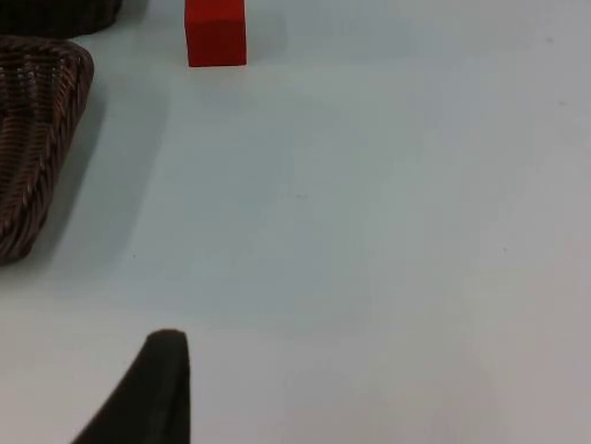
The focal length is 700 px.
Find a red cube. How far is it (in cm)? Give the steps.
Location: (217, 23)
Opposite edges: (184, 23), (246, 23)
Size in pixels = 246 - 184 = 62 px
Actual size ~ 4.8 cm
Distance from the camera = focal length * actual size / size in pixels = 700 * 4.8 / 62 = 54.2 cm
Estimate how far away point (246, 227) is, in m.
0.483
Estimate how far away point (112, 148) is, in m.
0.538
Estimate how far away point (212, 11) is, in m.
0.559
